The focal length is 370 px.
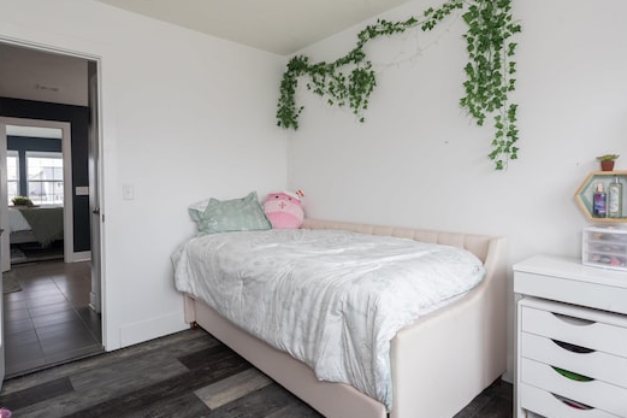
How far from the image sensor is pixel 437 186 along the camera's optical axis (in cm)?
251

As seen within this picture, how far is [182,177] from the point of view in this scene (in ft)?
9.78

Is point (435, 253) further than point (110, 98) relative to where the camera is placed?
No

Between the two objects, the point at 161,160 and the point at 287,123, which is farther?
the point at 287,123

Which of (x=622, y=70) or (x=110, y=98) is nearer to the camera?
(x=622, y=70)

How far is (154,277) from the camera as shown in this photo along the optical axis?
286 centimetres

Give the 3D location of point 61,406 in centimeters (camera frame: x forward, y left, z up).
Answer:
(199, 136, -106)

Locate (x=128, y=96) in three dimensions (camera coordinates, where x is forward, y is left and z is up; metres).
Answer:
(2.64, 1.37, 0.83)

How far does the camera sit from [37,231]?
6.04 m

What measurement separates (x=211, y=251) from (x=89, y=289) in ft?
8.11

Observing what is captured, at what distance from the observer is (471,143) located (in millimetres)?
2320

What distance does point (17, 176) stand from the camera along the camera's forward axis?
8.29 meters

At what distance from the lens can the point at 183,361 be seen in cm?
248

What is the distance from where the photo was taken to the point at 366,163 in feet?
9.75

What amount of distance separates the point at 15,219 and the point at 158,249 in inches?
190

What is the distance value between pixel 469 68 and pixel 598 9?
63 cm

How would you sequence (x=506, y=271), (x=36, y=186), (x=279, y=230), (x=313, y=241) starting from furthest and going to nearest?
1. (x=36, y=186)
2. (x=279, y=230)
3. (x=313, y=241)
4. (x=506, y=271)

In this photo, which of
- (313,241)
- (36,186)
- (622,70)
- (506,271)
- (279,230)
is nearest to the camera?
(622,70)

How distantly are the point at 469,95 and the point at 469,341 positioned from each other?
4.69 feet

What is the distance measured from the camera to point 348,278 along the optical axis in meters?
1.64

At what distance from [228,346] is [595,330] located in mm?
2120

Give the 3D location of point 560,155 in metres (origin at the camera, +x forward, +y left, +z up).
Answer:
(1.99, -1.32, 0.29)

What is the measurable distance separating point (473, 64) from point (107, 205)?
2647 millimetres
